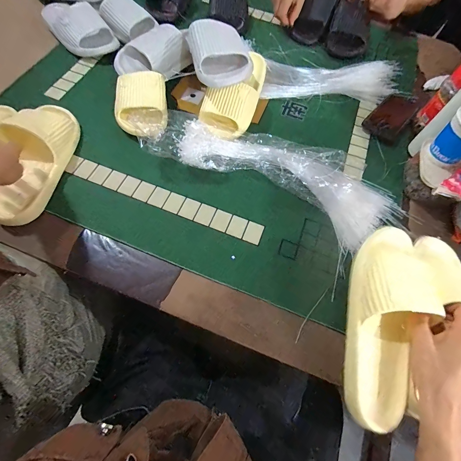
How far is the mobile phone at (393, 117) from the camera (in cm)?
60.4
